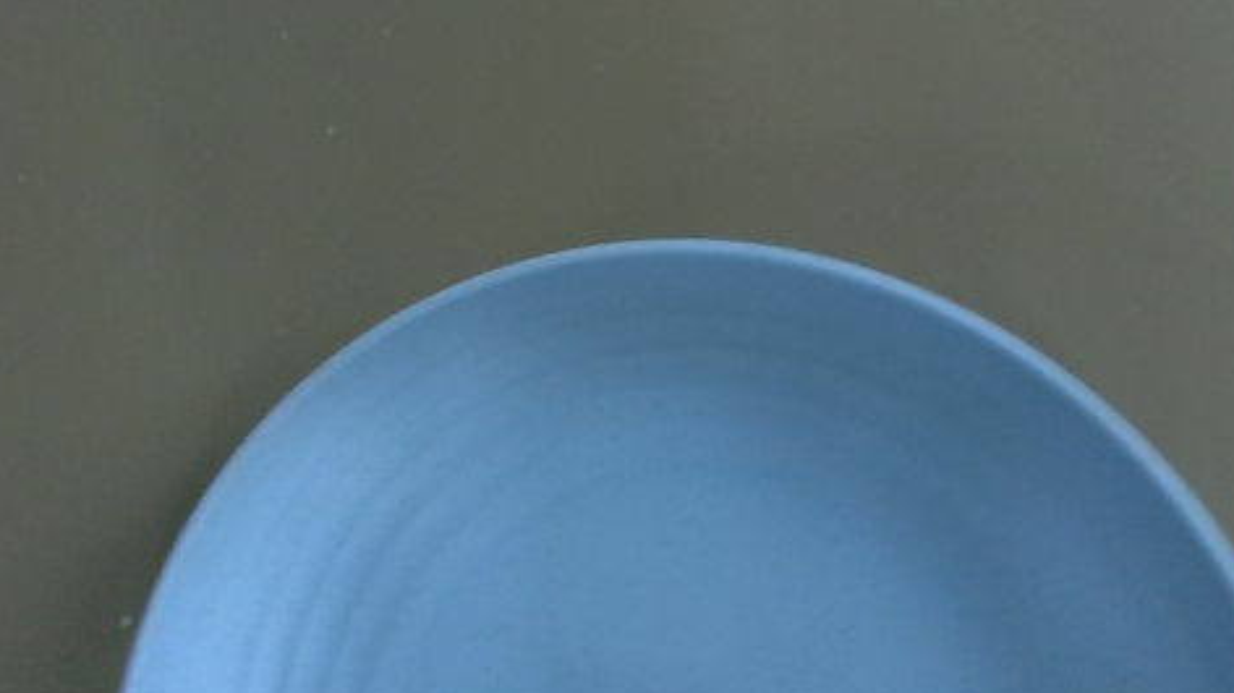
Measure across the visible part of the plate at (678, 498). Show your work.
Actual size ≈ 18.7 cm
Edges: (186, 526), (1217, 526)
Size in the image = 1217 - 186 = 1031 px
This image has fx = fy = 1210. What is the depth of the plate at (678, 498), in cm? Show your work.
Depth = focal length × actual size / size in the image = 1210 × 18.7 / 1031 = 21.9 cm
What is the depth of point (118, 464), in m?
0.269
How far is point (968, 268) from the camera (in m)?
0.237
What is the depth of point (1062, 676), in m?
0.225
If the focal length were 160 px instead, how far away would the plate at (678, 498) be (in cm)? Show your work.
Depth = focal length × actual size / size in the image = 160 × 18.7 / 1031 = 2.9 cm
